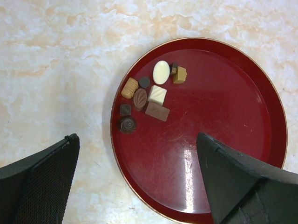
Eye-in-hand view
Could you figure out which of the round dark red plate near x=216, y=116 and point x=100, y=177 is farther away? round dark red plate near x=216, y=116
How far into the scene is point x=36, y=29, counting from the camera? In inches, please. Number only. 12.6
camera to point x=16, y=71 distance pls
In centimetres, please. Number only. 30.5
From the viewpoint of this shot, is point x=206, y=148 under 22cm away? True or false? true
